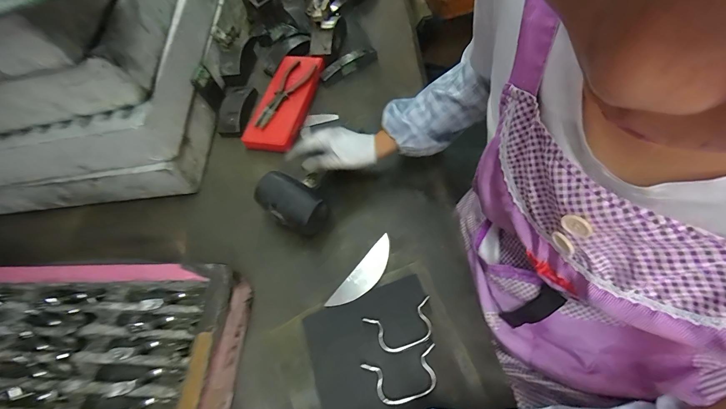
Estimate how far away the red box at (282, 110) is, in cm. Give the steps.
Edges: (308, 55), (262, 150)
Actual span ≈ 22.4 cm
Span in the image = √((308 − 262)² + (150 − 55)²) = 106 px
Focal length ≈ 320 px
Distance from the camera = focal length × actual span / span in the image = 320 × 22.4 / 106 = 67.6 cm
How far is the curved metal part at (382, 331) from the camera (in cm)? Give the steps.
Edges: (361, 320), (430, 297)
Actual span ≈ 9.7 cm
Span in the image = √((430 − 361)² + (320 − 297)²) = 73 px
Distance from the camera = focal length × actual span / span in the image = 320 × 9.7 / 73 = 42.5 cm
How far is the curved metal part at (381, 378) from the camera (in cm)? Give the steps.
Edges: (359, 366), (435, 344)
Actual span ≈ 9.8 cm
Span in the image = √((435 − 359)² + (366 − 344)²) = 79 px
Distance from the camera = focal length × actual span / span in the image = 320 × 9.8 / 79 = 39.7 cm
